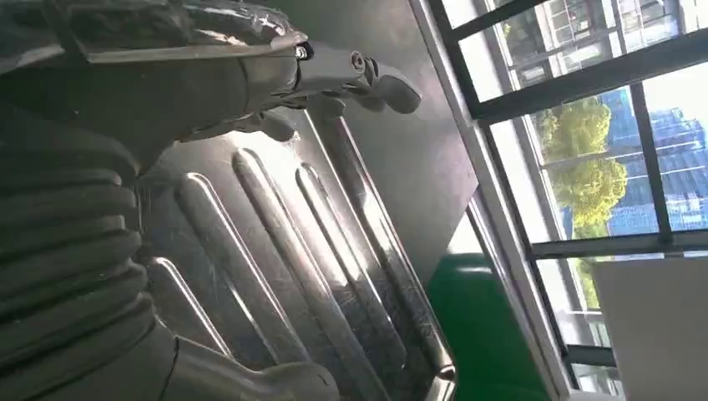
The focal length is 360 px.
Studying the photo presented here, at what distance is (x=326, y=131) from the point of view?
10.59 inches

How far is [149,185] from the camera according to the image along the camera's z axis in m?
0.168

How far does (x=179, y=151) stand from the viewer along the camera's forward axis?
0.183 m

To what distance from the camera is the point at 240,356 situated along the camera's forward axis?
188 millimetres

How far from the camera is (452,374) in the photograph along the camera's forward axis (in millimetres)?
324

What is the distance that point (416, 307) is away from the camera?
0.302 metres
